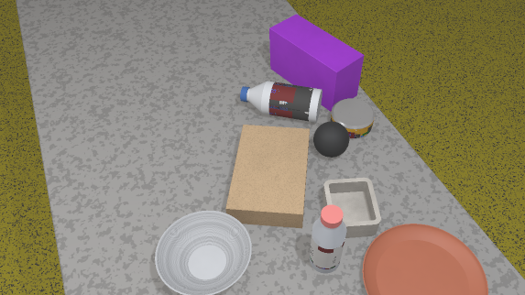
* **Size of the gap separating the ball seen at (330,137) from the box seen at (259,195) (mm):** 8 mm
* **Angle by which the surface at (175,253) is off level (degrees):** 41 degrees
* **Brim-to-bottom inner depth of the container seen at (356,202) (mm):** 30 mm
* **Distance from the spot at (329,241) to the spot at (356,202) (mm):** 168 mm
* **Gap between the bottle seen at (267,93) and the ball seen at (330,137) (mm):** 30 mm
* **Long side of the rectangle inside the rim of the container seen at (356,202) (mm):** 78 mm
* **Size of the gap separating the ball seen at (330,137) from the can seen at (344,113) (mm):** 10 mm
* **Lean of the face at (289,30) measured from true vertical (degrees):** 90 degrees
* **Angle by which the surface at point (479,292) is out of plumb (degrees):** 60 degrees
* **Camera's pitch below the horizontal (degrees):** 49 degrees
